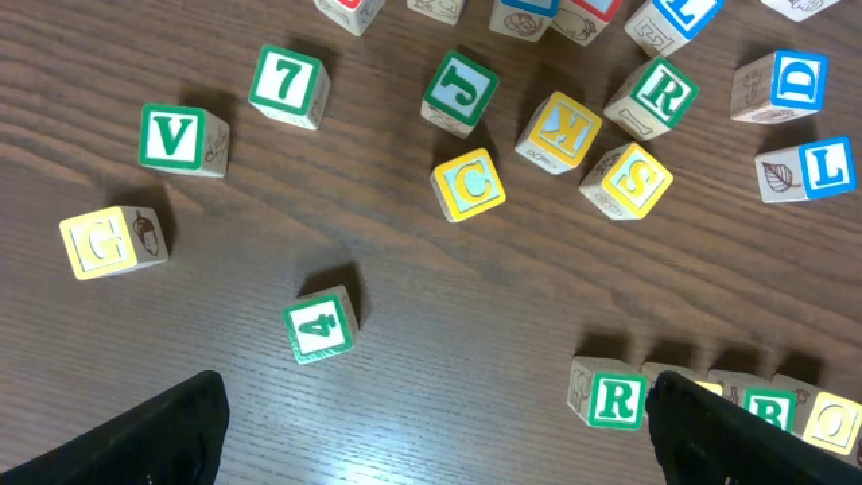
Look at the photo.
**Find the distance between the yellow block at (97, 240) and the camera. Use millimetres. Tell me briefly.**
Somewhere near 211 mm.

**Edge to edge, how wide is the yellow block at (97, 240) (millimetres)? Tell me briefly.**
Approximately 31 mm.

